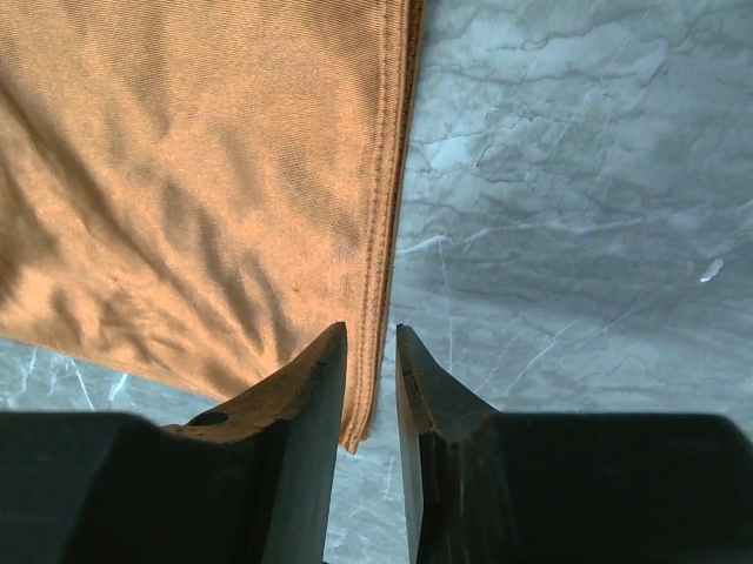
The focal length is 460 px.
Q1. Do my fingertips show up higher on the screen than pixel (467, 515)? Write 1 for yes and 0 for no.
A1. 1

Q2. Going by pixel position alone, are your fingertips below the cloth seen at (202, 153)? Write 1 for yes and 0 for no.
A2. 1

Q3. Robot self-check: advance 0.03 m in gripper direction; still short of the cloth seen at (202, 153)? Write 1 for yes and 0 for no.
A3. 1

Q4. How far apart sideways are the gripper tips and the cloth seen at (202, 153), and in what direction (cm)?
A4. 5.9 cm to the left

